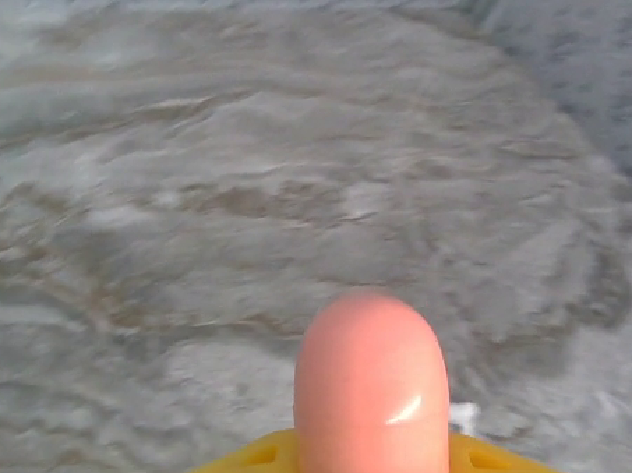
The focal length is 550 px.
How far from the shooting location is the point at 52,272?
11.76 inches

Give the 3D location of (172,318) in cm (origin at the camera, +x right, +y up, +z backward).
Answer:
(-7.9, -4.5, -30.5)

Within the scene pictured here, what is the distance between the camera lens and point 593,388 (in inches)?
14.99

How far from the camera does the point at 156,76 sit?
1.397 feet

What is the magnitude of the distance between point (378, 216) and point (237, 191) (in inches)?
4.21

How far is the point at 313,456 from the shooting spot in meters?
0.072

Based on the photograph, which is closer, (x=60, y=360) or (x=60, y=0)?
(x=60, y=360)

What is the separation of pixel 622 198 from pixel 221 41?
43.9 centimetres

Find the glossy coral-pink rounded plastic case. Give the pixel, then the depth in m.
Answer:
(373,416), 0.070 m

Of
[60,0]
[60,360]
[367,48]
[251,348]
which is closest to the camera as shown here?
[60,360]

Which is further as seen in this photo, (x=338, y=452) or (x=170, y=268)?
(x=170, y=268)

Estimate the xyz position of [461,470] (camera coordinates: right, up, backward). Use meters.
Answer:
(0.021, -0.033, -0.075)

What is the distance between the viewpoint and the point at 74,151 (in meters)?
0.354

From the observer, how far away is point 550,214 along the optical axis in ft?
1.633

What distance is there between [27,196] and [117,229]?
2.05 inches

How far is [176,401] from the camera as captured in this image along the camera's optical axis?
0.277m

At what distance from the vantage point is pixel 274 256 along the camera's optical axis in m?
0.356

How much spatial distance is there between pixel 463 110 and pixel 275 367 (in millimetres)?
367
